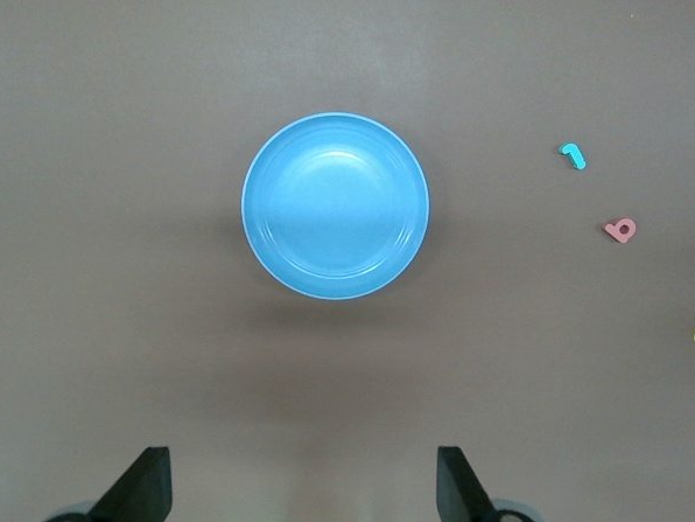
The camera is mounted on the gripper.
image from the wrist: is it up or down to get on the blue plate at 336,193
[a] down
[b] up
[b] up

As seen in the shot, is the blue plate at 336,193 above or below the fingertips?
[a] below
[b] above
[b] above

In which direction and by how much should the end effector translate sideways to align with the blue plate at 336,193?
right 1.3 cm

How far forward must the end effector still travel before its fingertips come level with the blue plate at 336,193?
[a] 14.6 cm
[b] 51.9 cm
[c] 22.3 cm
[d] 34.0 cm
[d] 34.0 cm

